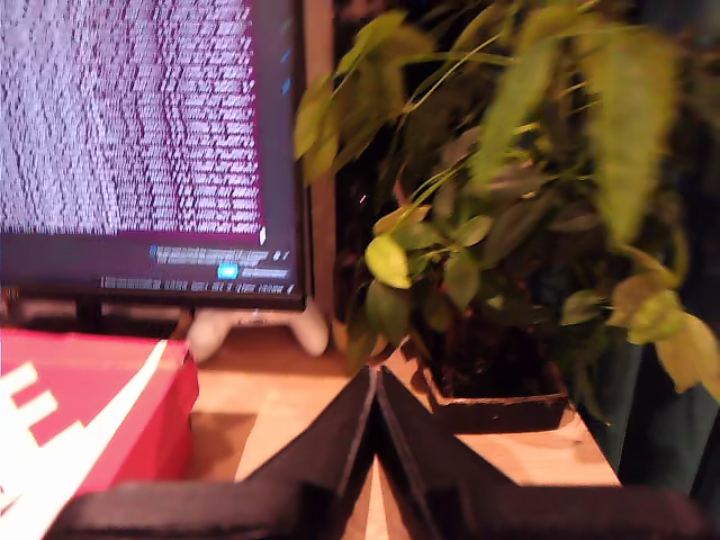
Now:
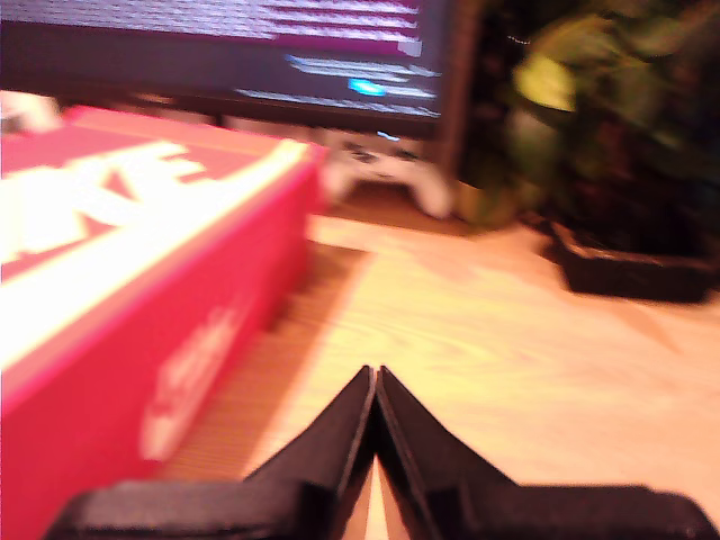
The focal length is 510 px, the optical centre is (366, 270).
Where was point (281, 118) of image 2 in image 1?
[147, 302]
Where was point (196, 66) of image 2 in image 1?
[50, 262]
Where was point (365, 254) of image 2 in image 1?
[249, 420]
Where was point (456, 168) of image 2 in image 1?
[329, 310]
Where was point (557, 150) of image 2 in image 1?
[408, 313]
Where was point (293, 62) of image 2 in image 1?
[152, 254]
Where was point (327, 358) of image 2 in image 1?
out of view
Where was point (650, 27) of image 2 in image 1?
[463, 224]
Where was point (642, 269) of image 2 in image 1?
[495, 408]
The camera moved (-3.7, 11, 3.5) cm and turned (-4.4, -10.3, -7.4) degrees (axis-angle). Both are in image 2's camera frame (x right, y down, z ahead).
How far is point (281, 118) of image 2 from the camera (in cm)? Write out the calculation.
In image 1: (147, 302)
Lens distortion: small
Without the rotation = (147, 302) rotated by (4.4, 10.3, 7.4) degrees = (249, 241)
Shift in y = 241 - 118 = 123 px
Pixels from centre = 241 - 270 = -29 px
Depth = (focal length * move down - pixels from centre * move ahead) / shift = (510 * 11 - (-29) * 3.5) / 123 = (5610 - (-101.5)) / 123 = 5711.5 / 123 = 46.4 cm
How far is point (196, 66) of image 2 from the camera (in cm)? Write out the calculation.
In image 1: (50, 262)
Lens distortion: small
Without the rotation = (50, 262) rotated by (4.4, 10.3, 7.4) degrees = (169, 193)
Shift in y = 193 - 66 = 127 px
Pixels from centre = 193 - 270 = -77 px
Depth = (focal length * move down - pixels from centre * move ahead) / shift = (510 * 11 - (-77) * 3.5) / 127 = (5610 - (-269.5)) / 127 = 5879.5 / 127 = 46.3 cm
